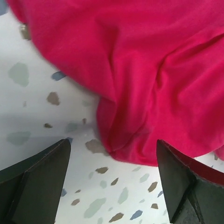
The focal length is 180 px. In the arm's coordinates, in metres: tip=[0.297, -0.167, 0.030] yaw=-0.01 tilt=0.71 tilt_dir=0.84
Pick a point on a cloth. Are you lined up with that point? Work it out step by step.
Cloth: pixel (166, 79)
Going straight down, the gripper lands at: (107, 138)
Error right in the image ≈ 0.053 m
Error up in the image ≈ 0.049 m
Image right, in the arm's axes = (cos(yaw), sin(yaw)) = (cos(-0.01), sin(-0.01)) = (1.000, -0.010)
Image up, in the arm's axes = (-sin(yaw), cos(yaw)) = (0.010, 1.000)
Move = error right · image right + error up · image up = 0.053 · (1.000, -0.010) + 0.049 · (0.010, 1.000) = (0.053, 0.048) m
Target = tip + move = (0.297, -0.167) + (0.053, 0.048) = (0.350, -0.119) m
Distance to move = √(0.053² + 0.048²) = 0.072 m
Lined up (within 0.02 m)? 0.072 ≥ 0.02, so no
